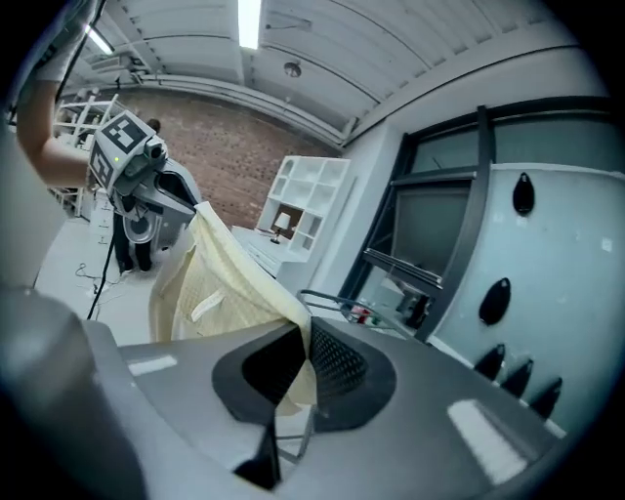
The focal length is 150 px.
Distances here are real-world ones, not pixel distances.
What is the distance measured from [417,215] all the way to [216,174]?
8.486 feet

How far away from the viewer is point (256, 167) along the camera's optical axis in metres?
2.000

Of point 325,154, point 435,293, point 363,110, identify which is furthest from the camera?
point 325,154

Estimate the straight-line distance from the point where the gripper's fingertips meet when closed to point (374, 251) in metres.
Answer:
1.384

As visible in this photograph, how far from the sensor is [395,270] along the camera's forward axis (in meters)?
1.053

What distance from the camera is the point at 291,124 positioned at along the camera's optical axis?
6.398 ft

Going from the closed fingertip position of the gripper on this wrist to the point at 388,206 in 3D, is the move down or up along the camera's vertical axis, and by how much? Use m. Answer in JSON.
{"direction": "up", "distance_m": 0.427}

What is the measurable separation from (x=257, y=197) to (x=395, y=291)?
2136 millimetres

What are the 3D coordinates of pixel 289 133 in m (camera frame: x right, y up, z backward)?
(-0.303, 1.713, -1.990)

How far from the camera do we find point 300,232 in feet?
5.156

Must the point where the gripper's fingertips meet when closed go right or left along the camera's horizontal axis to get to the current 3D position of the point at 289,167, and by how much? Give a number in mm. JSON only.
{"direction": "left", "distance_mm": 251}

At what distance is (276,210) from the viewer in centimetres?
213.0

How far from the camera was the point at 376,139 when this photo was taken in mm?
1419

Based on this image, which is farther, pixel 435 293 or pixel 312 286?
pixel 312 286

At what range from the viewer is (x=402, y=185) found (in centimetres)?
124.9

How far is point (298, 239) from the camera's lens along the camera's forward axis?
167.9 centimetres

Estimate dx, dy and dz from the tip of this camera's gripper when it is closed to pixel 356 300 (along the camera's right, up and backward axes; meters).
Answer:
(0.557, -0.604, -1.489)

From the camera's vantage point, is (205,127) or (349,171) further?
(205,127)

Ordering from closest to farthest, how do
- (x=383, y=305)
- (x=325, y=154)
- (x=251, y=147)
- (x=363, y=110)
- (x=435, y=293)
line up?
(x=435, y=293) < (x=383, y=305) < (x=363, y=110) < (x=251, y=147) < (x=325, y=154)

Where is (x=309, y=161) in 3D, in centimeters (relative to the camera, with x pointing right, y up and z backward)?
(0.0, 99.5, -167.4)

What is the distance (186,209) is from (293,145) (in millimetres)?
2393

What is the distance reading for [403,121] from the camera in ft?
3.834

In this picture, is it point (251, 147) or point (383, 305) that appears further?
point (251, 147)

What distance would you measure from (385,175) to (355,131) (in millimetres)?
1009

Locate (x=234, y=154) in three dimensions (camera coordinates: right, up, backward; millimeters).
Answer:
(-1095, 1307, -1867)

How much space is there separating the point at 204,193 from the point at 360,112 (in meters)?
2.527

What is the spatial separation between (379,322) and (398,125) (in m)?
2.109
